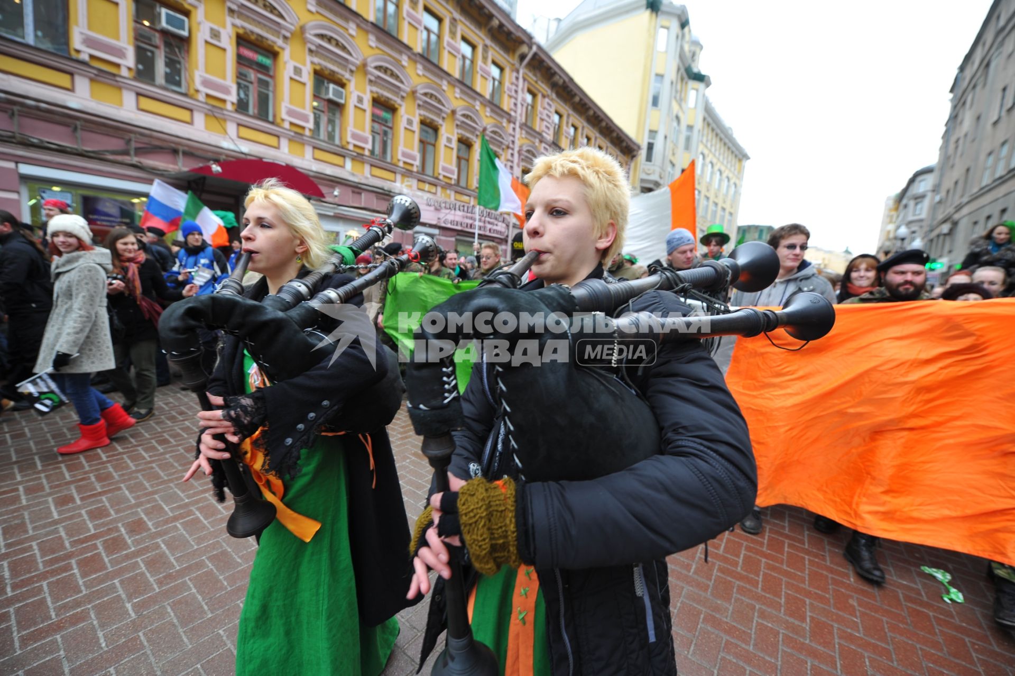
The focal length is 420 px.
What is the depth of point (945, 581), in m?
3.125
